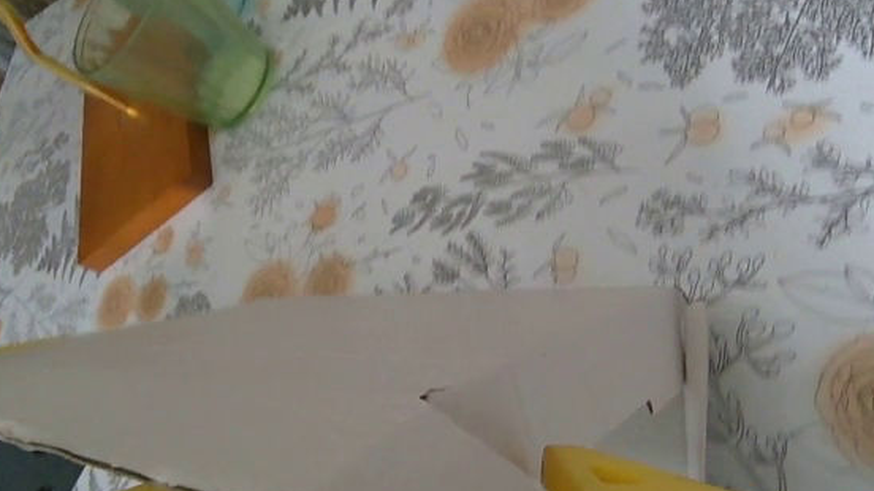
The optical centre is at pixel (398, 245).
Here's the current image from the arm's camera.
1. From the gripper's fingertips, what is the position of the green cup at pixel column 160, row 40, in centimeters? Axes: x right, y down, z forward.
[-12.5, -14.2, 22.7]
